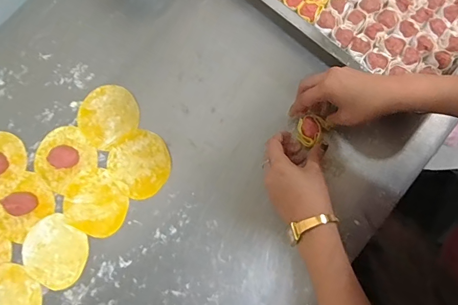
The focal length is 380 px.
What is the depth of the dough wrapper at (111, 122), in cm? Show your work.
Opposite edges: (82, 133), (133, 95)
Actual size ~ 9.0 cm
Apparent size = sqrt((133 - 82)**2 + (133 - 95)**2) = 64 px
Depth = focal length * actual size / apparent size = 380 * 9.0 / 64 = 53.4 cm
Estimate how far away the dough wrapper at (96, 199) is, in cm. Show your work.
Opposite edges: (99, 168), (99, 238)
Actual size ~ 9.4 cm
Apparent size = 238 - 168 = 70 px
Depth = focal length * actual size / apparent size = 380 * 9.4 / 70 = 51.0 cm
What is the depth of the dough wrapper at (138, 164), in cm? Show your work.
Opposite edges: (121, 141), (161, 189)
Actual size ~ 8.5 cm
Apparent size = sqrt((161 - 121)**2 + (189 - 141)**2) = 62 px
Depth = focal length * actual size / apparent size = 380 * 8.5 / 62 = 52.1 cm
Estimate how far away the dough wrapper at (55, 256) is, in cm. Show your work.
Opposite edges: (28, 231), (81, 275)
Actual size ~ 8.9 cm
Apparent size = sqrt((81 - 28)**2 + (275 - 231)**2) = 69 px
Depth = focal length * actual size / apparent size = 380 * 8.9 / 69 = 49.0 cm
